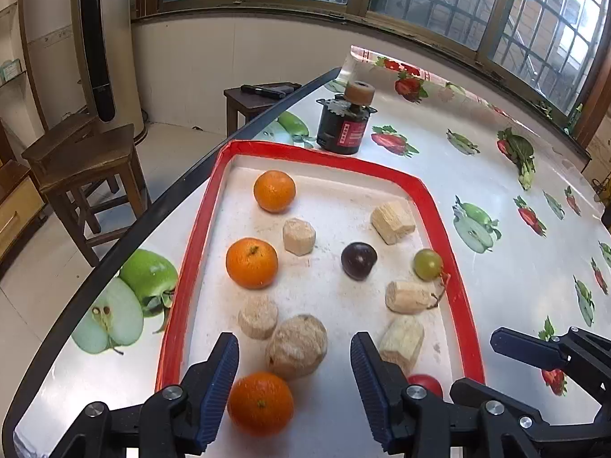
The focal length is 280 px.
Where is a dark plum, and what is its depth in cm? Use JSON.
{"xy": [358, 261], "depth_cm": 19.8}
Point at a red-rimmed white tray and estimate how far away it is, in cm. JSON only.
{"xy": [190, 252], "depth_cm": 16.9}
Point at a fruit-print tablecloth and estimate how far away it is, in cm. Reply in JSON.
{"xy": [509, 252], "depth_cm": 27.0}
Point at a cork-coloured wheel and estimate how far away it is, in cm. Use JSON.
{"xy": [359, 92], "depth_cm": 25.7}
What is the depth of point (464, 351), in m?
0.174
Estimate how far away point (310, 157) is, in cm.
25.2
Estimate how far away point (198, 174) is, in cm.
26.3
